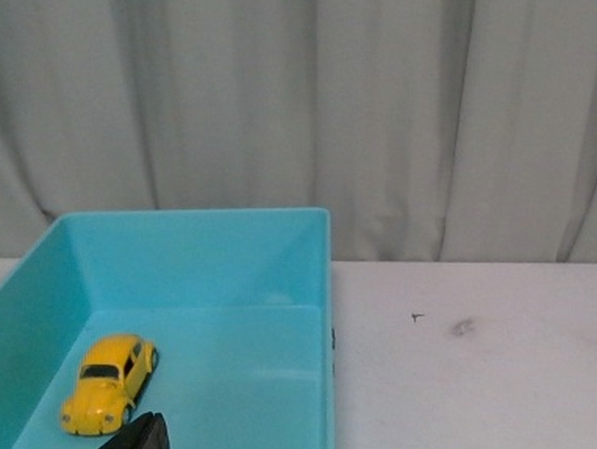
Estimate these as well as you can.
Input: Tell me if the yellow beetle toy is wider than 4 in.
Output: No.
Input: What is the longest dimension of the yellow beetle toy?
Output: 3.3 in.
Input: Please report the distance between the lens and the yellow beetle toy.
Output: 17.7 in.
